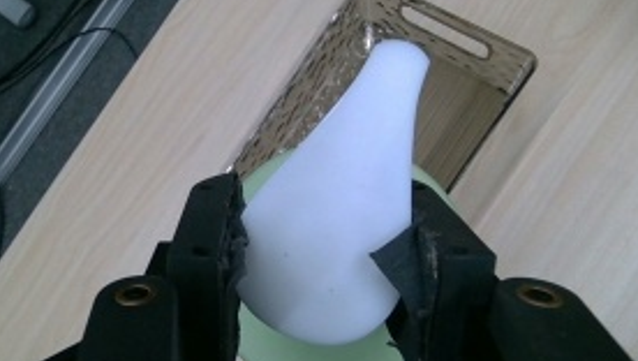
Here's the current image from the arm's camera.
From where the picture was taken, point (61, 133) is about 1.211 meters away.
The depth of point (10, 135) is 1.227 meters.
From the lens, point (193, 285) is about 0.075 meters away.
